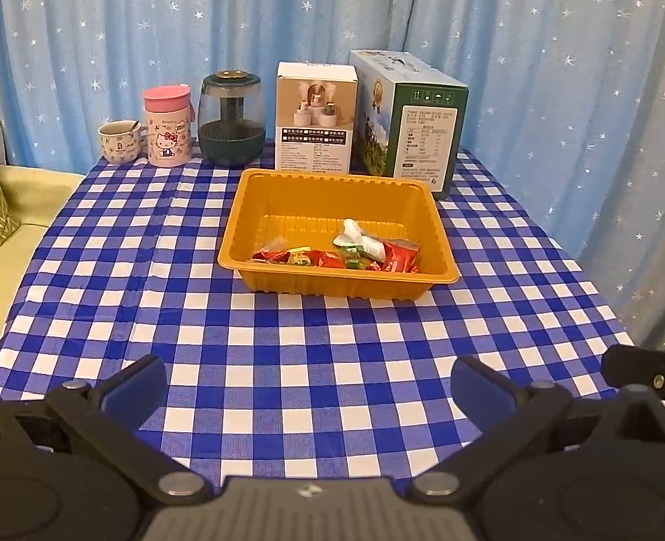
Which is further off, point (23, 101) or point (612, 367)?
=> Point (23, 101)
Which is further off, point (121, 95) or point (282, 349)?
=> Point (121, 95)
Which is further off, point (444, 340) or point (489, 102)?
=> Point (489, 102)
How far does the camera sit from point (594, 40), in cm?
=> ~76.0 centimetres
